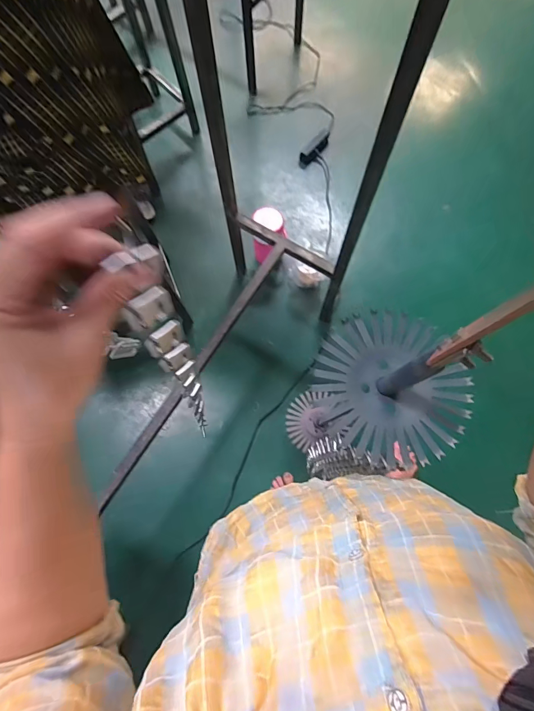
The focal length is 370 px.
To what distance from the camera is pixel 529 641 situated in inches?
7.59

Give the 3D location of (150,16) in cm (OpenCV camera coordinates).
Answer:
(-53.3, -155.2, 167.1)

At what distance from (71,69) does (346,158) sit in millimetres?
1248

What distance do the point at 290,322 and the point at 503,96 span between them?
1418 millimetres

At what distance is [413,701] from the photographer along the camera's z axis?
0.539 ft

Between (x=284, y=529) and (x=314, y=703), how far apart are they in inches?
6.85

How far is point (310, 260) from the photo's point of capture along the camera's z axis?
1045mm

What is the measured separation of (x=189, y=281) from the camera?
5.343ft

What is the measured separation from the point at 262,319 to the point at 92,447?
0.747 m

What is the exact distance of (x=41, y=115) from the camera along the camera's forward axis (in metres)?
0.555

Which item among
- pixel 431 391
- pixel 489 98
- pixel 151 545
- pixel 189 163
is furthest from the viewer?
pixel 489 98

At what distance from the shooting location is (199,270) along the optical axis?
1.650 meters

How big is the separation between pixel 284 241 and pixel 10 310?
96.7 cm

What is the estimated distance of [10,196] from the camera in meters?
0.668

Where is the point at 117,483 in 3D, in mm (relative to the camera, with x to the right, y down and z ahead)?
(-375, 322, 918)

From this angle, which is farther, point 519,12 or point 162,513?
point 519,12

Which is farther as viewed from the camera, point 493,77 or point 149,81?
point 493,77

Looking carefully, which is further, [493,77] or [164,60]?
[493,77]

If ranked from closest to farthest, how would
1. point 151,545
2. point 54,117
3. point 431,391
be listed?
point 431,391
point 54,117
point 151,545

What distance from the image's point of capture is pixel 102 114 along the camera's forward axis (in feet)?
1.982

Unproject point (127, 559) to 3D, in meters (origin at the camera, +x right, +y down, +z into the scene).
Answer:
(-0.431, 0.632, 1.135)

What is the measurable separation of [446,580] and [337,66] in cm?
204.7

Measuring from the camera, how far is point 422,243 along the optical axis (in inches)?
57.04
